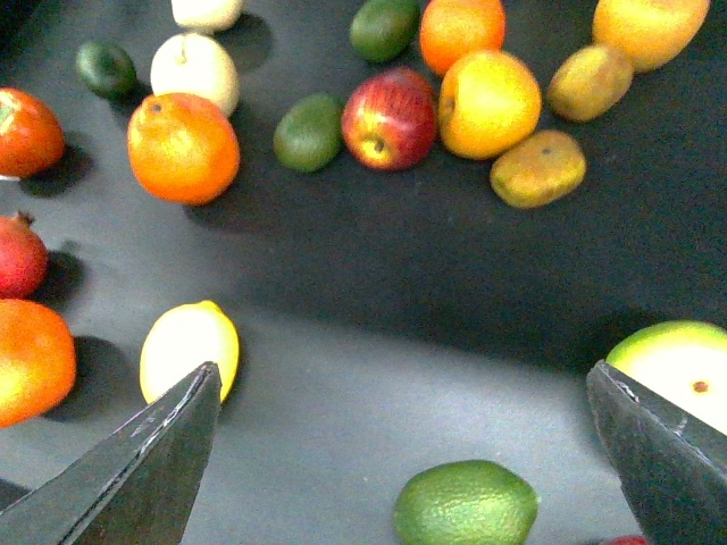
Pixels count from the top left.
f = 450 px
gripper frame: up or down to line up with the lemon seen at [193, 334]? down
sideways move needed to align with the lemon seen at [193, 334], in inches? 4.9 inches left
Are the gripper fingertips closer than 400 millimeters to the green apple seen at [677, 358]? yes
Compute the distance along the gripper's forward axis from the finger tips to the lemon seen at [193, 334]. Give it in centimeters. around 17.0 centimeters
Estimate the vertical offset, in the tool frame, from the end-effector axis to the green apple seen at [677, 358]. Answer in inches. 3.5 inches down
